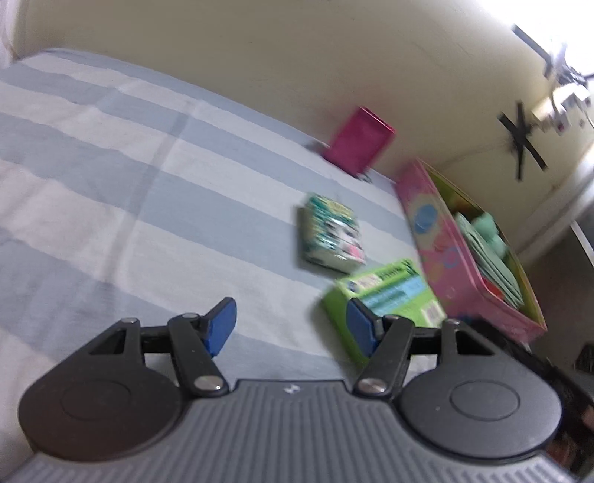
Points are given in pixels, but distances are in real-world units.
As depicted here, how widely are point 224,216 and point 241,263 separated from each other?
47mm

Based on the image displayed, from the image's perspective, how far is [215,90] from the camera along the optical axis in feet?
1.28

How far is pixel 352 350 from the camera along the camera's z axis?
0.659 feet

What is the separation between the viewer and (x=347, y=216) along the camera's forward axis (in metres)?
0.28

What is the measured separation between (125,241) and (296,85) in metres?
0.35

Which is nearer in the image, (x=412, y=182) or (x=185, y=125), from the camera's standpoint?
(x=185, y=125)

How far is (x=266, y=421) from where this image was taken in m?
0.05

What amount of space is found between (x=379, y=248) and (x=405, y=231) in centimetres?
9.5

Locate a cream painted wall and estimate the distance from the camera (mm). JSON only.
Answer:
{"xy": [278, 63], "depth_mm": 361}

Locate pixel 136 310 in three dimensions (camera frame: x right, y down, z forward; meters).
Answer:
(-0.093, 0.041, 0.146)

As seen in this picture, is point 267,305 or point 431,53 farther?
point 431,53

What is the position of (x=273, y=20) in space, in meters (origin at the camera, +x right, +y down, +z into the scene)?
(-0.023, -0.322, 0.309)

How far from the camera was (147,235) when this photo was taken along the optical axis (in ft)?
0.59

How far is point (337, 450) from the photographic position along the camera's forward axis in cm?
4.2

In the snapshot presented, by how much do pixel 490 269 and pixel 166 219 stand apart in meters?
0.43

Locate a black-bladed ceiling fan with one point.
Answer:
[521, 139]

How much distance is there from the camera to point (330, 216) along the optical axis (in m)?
0.26

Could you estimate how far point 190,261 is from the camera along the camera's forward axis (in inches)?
7.35

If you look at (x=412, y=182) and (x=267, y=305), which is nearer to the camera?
(x=267, y=305)

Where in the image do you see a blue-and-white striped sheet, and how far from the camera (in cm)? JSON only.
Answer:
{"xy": [130, 178], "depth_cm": 20.1}
